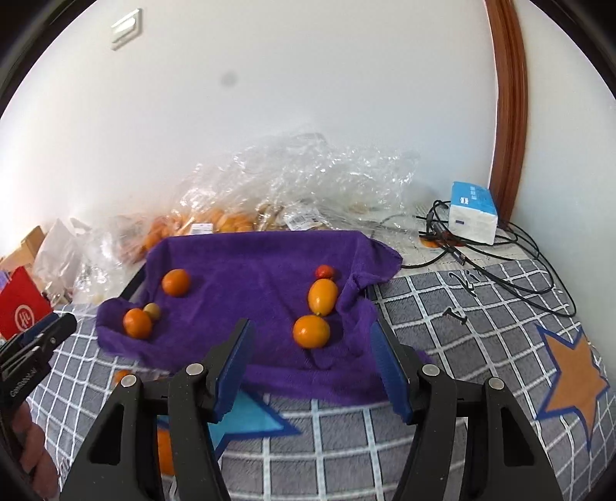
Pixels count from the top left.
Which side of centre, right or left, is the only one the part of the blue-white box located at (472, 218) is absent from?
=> left
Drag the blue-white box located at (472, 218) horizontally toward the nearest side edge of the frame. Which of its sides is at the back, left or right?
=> left
